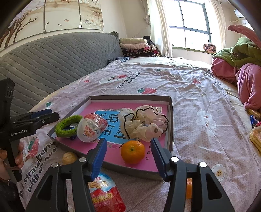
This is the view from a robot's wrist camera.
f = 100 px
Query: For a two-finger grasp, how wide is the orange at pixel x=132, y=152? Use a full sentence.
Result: The real-world width of the orange at pixel x=132, y=152 is close to 1.6 in.
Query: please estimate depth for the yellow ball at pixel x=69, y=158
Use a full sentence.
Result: The depth of the yellow ball at pixel x=69, y=158 is 6.1 in.
